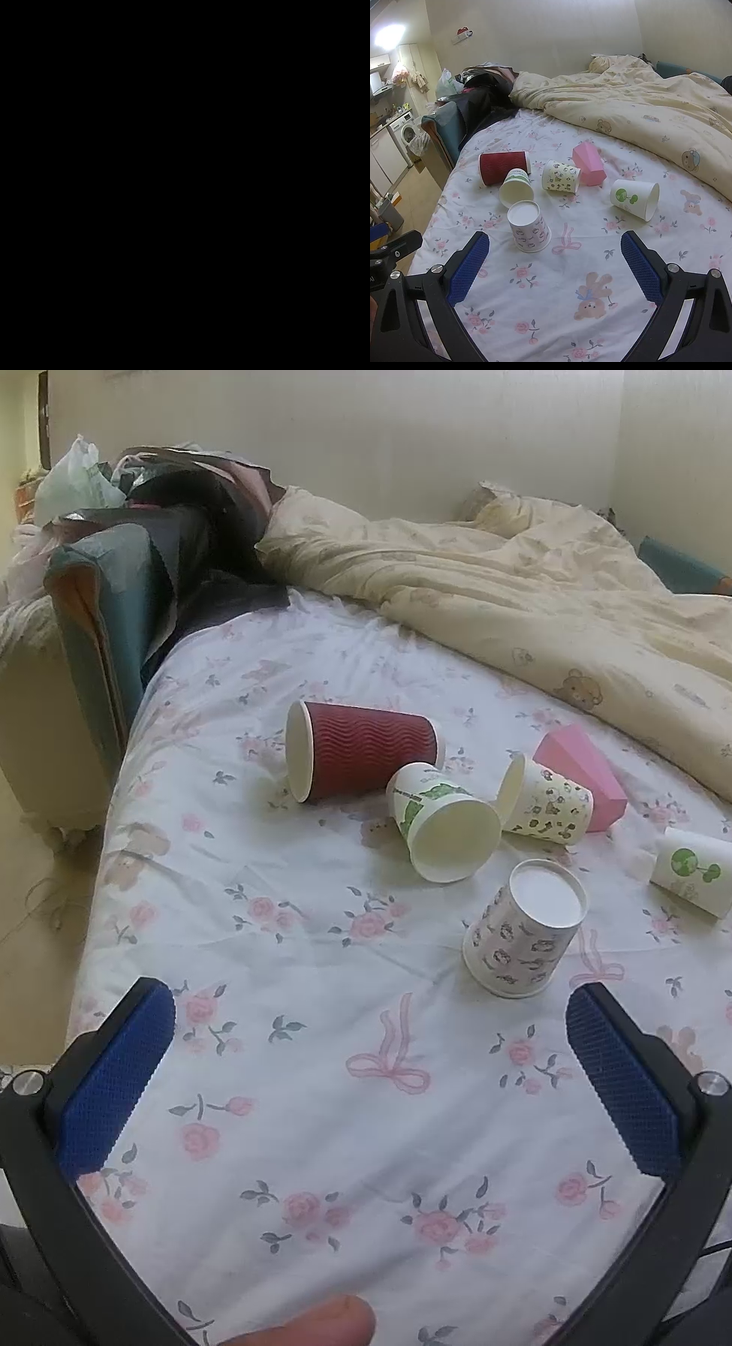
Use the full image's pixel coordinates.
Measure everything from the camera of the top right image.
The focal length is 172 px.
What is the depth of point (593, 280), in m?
0.224
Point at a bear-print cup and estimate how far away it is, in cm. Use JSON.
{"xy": [560, 177], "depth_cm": 34.6}
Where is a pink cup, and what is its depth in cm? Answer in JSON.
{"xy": [588, 163], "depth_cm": 36.9}
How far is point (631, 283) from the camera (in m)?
0.205
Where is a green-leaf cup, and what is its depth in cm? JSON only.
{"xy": [517, 186], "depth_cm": 33.6}
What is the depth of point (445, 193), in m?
0.417
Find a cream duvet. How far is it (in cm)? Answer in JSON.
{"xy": [659, 117], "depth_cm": 41.8}
